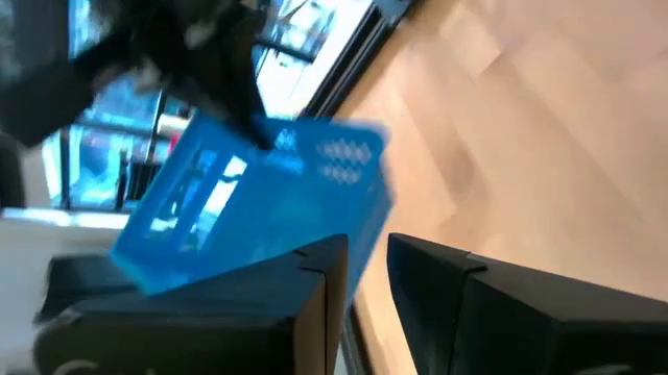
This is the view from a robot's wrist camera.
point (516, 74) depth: 0.36 m
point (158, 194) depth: 0.21 m
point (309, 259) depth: 0.07 m
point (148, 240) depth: 0.21 m
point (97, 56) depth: 0.15 m
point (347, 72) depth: 0.63 m
